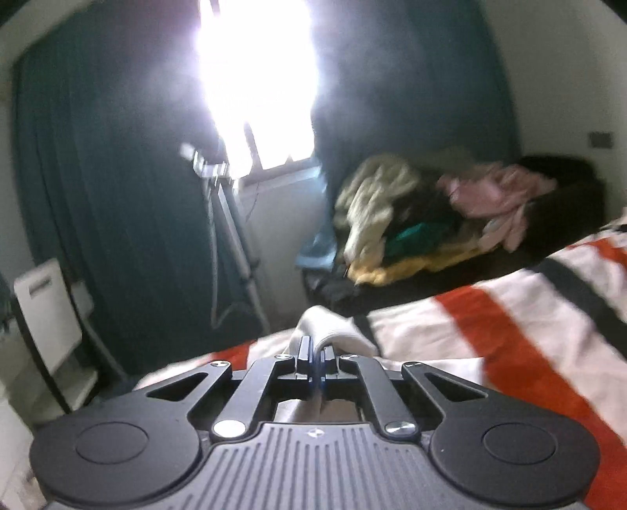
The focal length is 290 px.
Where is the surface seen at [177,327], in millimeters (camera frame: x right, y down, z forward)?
(-777, 309, 1514)

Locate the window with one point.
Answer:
(254, 77)

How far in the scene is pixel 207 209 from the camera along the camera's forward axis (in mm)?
1231

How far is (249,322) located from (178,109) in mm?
1156

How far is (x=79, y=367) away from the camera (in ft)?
3.317

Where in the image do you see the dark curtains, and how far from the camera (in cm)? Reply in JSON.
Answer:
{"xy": [117, 176], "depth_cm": 123.7}

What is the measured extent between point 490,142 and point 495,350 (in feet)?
5.398

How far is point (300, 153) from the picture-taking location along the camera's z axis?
150.7 centimetres

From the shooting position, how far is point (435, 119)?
1.353 m

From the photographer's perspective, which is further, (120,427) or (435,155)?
(435,155)

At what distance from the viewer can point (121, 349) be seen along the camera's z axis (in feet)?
4.941

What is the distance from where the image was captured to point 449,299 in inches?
17.87

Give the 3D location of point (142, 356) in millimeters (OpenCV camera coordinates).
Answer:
(-1066, 519, 1539)

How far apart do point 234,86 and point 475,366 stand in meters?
1.598

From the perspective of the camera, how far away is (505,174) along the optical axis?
1.075m

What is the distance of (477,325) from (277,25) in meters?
1.669

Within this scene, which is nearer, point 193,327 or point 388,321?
point 388,321

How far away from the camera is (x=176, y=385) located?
3.12 inches
